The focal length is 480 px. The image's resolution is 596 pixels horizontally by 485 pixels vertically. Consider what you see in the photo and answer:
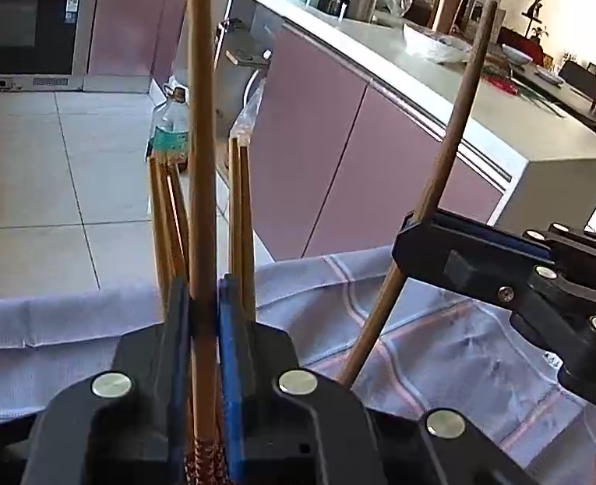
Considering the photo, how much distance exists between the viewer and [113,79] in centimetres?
219.2

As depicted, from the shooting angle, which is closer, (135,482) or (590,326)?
(135,482)

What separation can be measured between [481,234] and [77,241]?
4.755 feet

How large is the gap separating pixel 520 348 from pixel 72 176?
1617 mm

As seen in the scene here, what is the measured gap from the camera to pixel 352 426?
7.9 cm

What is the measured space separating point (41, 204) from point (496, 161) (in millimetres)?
1402

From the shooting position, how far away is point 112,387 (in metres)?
0.078

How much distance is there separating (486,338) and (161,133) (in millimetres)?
1518

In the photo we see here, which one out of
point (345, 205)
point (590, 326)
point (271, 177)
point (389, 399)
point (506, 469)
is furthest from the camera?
point (271, 177)

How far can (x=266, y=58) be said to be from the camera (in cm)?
152.4

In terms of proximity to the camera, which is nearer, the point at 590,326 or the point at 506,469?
the point at 506,469

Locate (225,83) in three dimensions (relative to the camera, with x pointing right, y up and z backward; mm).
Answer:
(-264, 598, -1721)

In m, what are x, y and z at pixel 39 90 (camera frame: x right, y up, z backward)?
(-1.262, 0.731, -2.026)

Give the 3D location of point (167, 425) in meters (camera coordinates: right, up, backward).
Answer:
(-0.021, -0.032, -0.077)

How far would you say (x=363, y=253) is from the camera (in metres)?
0.533

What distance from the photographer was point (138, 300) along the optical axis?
382 millimetres

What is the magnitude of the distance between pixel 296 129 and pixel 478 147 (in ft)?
1.965

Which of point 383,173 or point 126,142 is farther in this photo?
point 126,142

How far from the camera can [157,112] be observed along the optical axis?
5.601ft

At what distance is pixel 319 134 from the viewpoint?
1186 mm

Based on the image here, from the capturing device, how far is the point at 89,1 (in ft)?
6.068

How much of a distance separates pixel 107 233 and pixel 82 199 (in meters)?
0.198

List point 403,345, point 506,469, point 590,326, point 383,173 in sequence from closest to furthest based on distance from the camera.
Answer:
point 506,469
point 590,326
point 403,345
point 383,173
